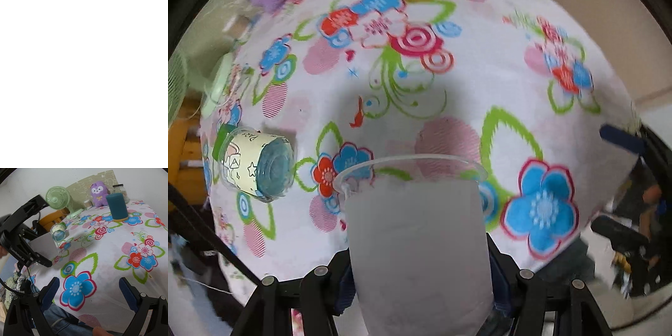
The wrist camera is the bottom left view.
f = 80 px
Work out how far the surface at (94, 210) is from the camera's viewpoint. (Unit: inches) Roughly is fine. 20 in
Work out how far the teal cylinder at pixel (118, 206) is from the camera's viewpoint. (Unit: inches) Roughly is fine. 9 in
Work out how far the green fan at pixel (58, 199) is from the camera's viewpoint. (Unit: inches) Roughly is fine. 19 in
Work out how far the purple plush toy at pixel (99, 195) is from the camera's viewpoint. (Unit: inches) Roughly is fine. 18 in
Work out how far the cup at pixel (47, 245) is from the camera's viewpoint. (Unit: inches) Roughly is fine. 7 in
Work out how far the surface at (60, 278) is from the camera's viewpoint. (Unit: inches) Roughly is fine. 8 in
